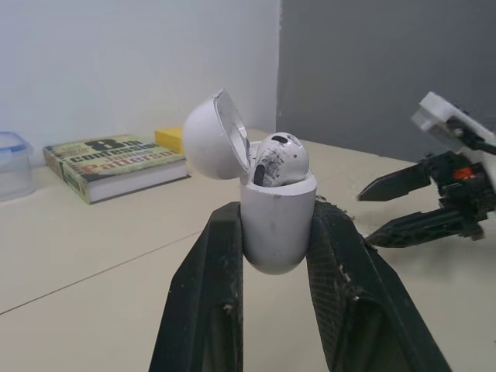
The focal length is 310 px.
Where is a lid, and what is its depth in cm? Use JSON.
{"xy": [215, 145], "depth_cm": 7.1}
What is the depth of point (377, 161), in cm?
63.7
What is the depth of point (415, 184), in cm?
29.9
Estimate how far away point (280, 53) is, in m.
0.89
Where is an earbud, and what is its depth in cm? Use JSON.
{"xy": [281, 162], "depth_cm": 7.7}
